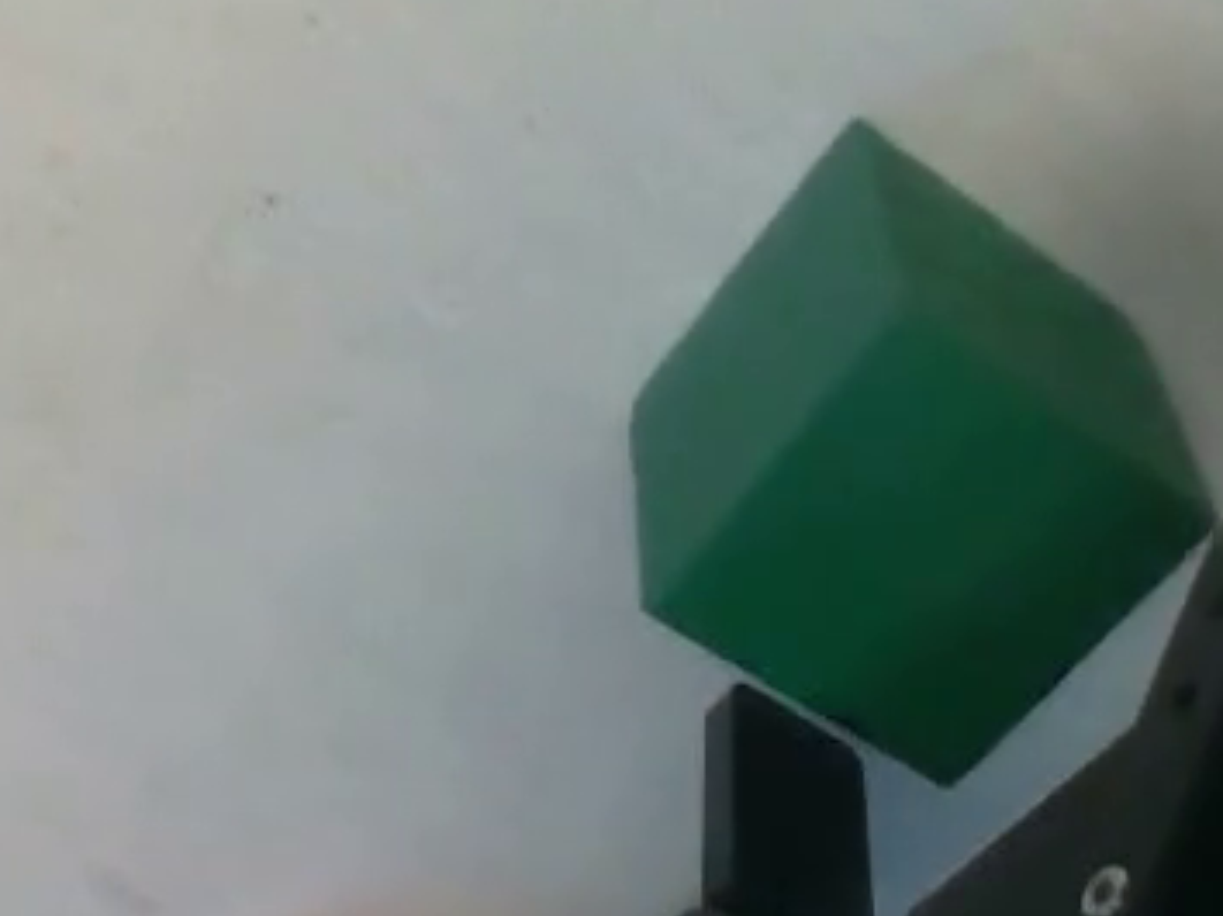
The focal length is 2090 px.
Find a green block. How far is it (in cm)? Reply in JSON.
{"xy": [917, 475], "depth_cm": 23.3}
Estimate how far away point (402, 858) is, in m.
0.330
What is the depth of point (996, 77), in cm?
25.6
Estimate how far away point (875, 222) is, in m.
0.236
